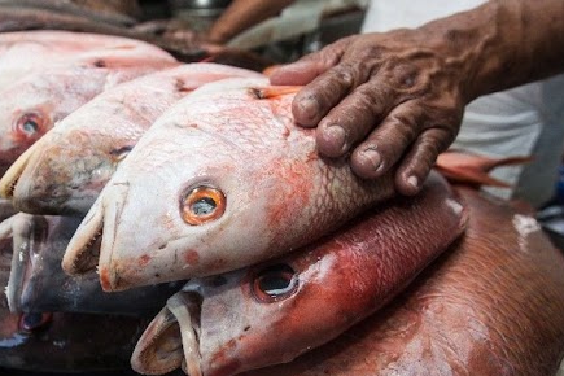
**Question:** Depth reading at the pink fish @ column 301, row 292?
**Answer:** 433 mm

